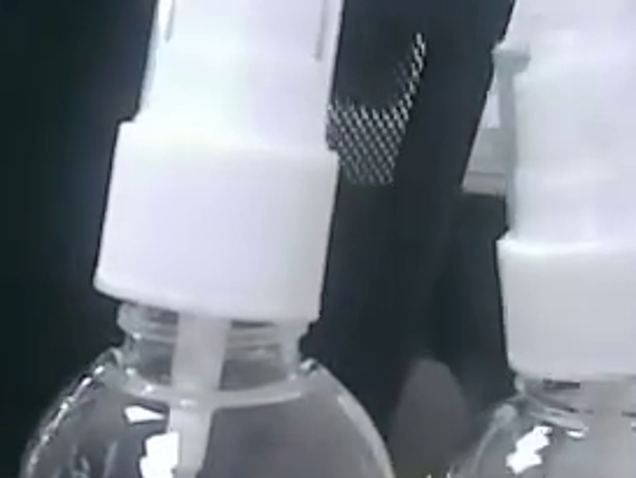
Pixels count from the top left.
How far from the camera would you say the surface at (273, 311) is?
0.107m
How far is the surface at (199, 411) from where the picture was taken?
0.108m
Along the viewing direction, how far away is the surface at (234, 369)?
0.109m
